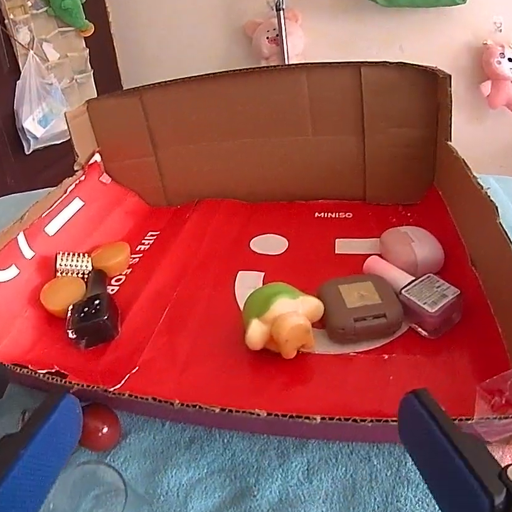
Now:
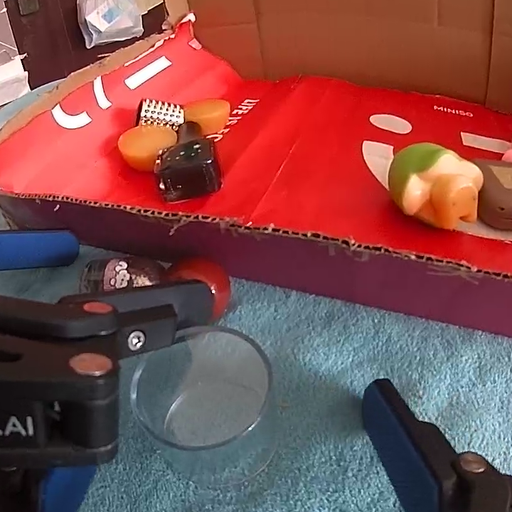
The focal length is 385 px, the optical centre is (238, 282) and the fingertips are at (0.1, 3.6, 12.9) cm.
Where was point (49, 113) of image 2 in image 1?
out of view
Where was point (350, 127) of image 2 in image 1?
[231, 256]
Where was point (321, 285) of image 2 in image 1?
[181, 420]
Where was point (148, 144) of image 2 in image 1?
[62, 298]
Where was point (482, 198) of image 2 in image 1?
[325, 323]
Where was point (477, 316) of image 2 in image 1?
[298, 434]
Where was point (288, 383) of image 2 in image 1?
[160, 490]
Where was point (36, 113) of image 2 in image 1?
out of view
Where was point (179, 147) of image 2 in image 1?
[84, 302]
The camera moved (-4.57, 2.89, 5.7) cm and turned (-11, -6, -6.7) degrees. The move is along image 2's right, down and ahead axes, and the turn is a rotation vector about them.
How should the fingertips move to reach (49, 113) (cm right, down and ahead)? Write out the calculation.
Match in image 1: out of view, so can't triangulate
Depth by eye ≈ 20.4 cm
Right of the camera ≈ -11.9 cm
Down from the camera ≈ -10.7 cm
Offset = (right, down, depth) − fingertips = (-11.9, -10.7, 20.4) − (0.1, 3.6, 12.9) = (-12.0, -14.3, 7.5) cm
Between the fingers? no
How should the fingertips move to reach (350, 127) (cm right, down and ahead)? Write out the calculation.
Match in image 1: (231, 256)
Lens distortion: too large to triangulate
Depth by eye ≈ 24.2 cm
Right of the camera ≈ 7.7 cm
Down from the camera ≈ -10.7 cm
Offset = (right, down, depth) − fingertips = (7.7, -10.7, 24.2) − (0.1, 3.6, 12.9) = (7.6, -14.3, 11.3) cm
Between the fingers? no
